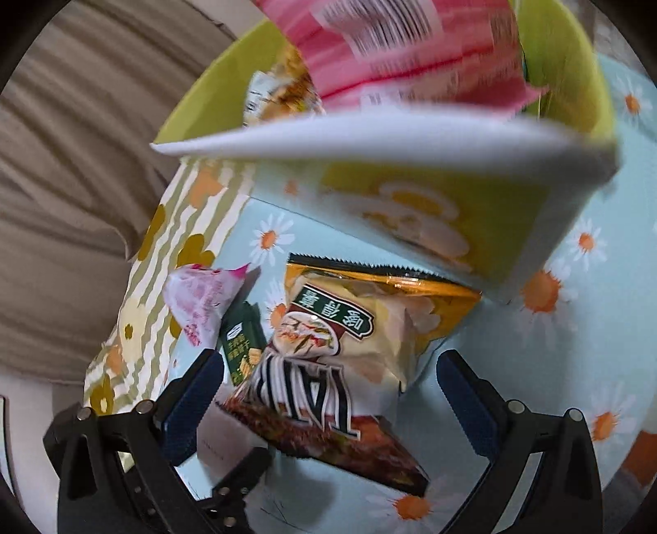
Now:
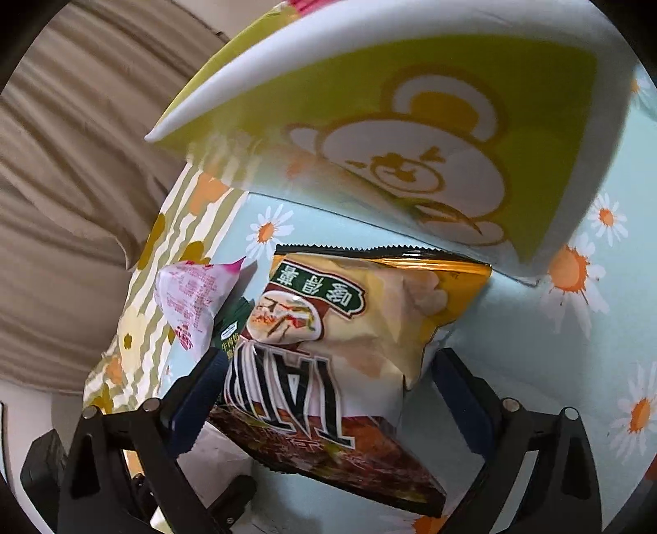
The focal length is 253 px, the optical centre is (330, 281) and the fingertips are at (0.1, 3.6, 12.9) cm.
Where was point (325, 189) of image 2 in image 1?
[322, 209]
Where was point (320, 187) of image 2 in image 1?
[318, 207]
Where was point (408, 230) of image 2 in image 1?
[399, 252]
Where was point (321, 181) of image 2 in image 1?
[319, 203]
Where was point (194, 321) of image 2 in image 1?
[202, 321]
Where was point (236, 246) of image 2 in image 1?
[241, 250]
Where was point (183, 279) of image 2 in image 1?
[192, 283]
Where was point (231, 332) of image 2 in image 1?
[237, 333]
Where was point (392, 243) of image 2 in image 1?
[391, 263]
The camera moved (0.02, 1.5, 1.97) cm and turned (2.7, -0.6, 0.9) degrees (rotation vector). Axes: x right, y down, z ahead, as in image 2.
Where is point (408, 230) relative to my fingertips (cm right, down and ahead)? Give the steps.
Match in image 1: (399, 252)
Lens distortion: small
Without the rotation = (399, 252) rotated by (-2.7, 0.6, -0.9) degrees = (401, 263)
Shift in y = 263 - 230 = 33 px
Pixels from centre = 263 - 281 = -18 px
Depth = (focal length * move down - pixels from centre * move ahead) / shift = (253 * 1.5 - (-18) * 1.97) / 33 = (379.5 - (-35.46)) / 33 = 414.96 / 33 = 12.6 cm
Right of the camera ≈ 4.1 cm
Down from the camera ≈ -2.6 cm
Offset = (right, down, depth) - fingertips = (4.1, -2.6, 12.6) - (0.1, 3.6, 12.9) = (4.0, -6.2, -0.3) cm
Between the fingers? no
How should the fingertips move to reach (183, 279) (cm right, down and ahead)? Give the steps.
Match in image 1: (192, 283)
Lens distortion: too large to triangulate
Depth ≈ 17.9 cm
Right of the camera ≈ -11.8 cm
Down from the camera ≈ -0.2 cm
Offset = (right, down, depth) - fingertips = (-11.8, -0.2, 17.9) - (0.1, 3.6, 12.9) = (-11.9, -3.8, 5.0) cm
Between the fingers? no
